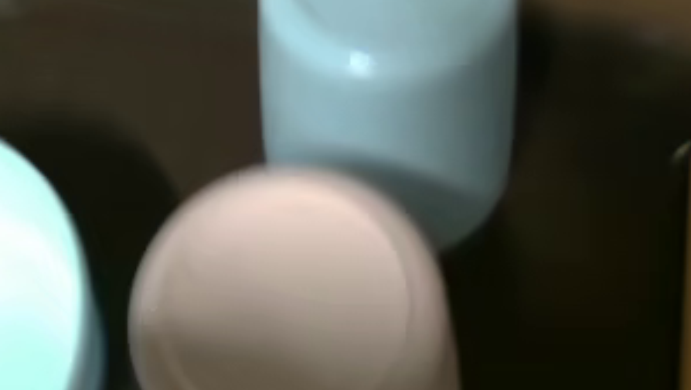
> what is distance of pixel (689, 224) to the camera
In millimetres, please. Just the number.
219
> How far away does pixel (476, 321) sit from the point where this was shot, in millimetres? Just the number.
215
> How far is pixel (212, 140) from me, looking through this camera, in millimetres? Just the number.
244
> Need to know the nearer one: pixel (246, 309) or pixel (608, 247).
pixel (246, 309)
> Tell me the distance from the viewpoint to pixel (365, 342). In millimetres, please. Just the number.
128
